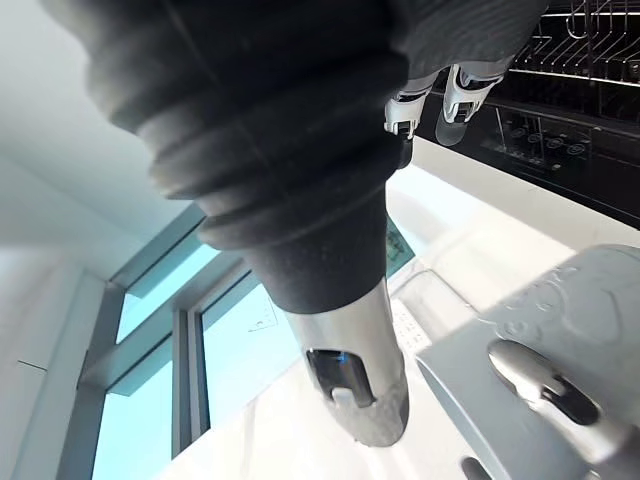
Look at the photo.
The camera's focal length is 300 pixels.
lens-to-point at (37, 451) distance:
1.189 m
the point at (371, 313) depth estimate:
0.075 m
the point at (378, 350) / the point at (506, 61) distance:
0.098 m
the point at (371, 178) distance from lens:
0.057 m
